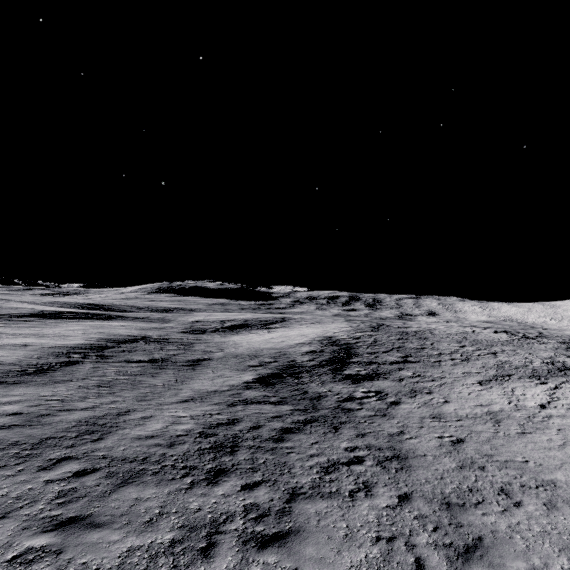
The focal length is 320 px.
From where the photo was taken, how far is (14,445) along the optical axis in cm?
931

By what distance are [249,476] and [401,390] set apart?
43.3 ft

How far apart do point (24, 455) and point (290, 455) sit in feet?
24.2

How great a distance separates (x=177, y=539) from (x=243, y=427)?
607 cm

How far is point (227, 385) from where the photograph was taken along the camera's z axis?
1782cm

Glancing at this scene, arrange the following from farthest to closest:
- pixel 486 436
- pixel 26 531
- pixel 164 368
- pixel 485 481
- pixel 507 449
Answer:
pixel 164 368 > pixel 486 436 > pixel 507 449 > pixel 485 481 > pixel 26 531

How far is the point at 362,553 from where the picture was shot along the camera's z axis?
649 cm

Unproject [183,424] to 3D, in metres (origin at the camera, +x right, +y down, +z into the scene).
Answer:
(-3.71, 5.16, 12.04)

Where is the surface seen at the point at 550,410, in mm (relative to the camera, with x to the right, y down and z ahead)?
(14474, 6873, 17182)

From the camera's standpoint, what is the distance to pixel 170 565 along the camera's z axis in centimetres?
576

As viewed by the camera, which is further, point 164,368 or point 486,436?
point 164,368

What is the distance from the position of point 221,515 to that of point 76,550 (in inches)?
105

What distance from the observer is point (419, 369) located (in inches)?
955

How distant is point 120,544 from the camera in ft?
20.1

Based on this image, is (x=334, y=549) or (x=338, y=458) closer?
(x=334, y=549)

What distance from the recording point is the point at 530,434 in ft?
45.6

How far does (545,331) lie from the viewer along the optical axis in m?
54.2

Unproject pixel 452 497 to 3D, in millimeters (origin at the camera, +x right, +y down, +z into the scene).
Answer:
(4648, 5894, 8881)

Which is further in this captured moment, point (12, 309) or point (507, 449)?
point (12, 309)

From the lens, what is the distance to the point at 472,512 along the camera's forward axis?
325 inches

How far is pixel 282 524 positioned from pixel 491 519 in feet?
17.6

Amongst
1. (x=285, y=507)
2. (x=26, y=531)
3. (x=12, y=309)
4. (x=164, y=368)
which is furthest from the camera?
(x=12, y=309)

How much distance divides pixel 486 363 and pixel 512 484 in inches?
773
